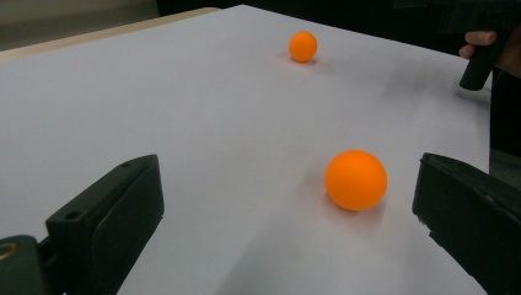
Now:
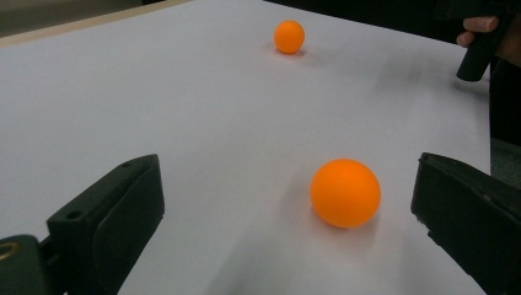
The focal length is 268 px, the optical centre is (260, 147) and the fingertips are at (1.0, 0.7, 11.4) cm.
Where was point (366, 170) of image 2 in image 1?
[375, 160]
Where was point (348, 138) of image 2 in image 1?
[357, 137]
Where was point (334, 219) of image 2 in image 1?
[346, 202]
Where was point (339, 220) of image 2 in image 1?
[351, 203]
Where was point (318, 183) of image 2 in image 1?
[332, 171]
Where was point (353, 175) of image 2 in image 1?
[363, 163]
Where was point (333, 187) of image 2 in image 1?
[345, 173]
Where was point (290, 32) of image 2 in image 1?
[304, 42]
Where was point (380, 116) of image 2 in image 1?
[387, 119]
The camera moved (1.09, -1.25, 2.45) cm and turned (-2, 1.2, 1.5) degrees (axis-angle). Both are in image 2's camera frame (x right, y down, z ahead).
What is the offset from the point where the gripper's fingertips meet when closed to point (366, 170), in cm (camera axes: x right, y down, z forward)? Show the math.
Match in image 1: (375, 160)
Lens distortion: small
Corrected for the turn = (375, 160) rotated by (2, -1.2, -1.5) degrees = (368, 148)
Parallax in y = 148 - 170 = -22 px
Pixels from centre = 148 - 147 = 1 px
Depth = (focal length * move down - pixels from centre * move ahead) / parallax = (268 * (-1.25) - 1 * 2.45) / (-22) = (-335 - 2.45) / (-22) = -337.45 / (-22) = 15.3 cm
Right of the camera = (x - centre x) * depth / focal length = (366 - 260) * 15.3 / 268 = 6.1 cm
Down from the camera = (y - centre y) * depth / focal length = (170 - 147) * 15.3 / 268 = 1.3 cm
Offset = (right, down, depth) - fingertips = (6.1, 1.3, 15.3) - (1.0, 0.7, 11.4) = (5.1, 0.6, 3.9) cm
Between the fingers? no
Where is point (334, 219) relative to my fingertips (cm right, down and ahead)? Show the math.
Match in image 1: (346, 202)
Lens distortion: small
Corrected for the turn = (346, 202) rotated by (2, -1.2, -1.5) degrees = (341, 190)
Parallax in y = 190 - 219 = -29 px
Pixels from centre = 190 - 147 = 43 px
Depth = (focal length * move down - pixels from centre * move ahead) / parallax = (268 * (-1.25) - 43 * 2.45) / (-29) = (-335 - 105.35) / (-29) = -440.35 / (-29) = 15.2 cm
Right of the camera = (x - centre x) * depth / focal length = (334 - 260) * 15.2 / 268 = 4.2 cm
Down from the camera = (y - centre y) * depth / focal length = (219 - 147) * 15.2 / 268 = 4.1 cm
Offset = (right, down, depth) - fingertips = (4.2, 4.1, 15.2) - (1.0, 0.7, 11.4) = (3.2, 3.4, 3.8) cm
Between the fingers? no
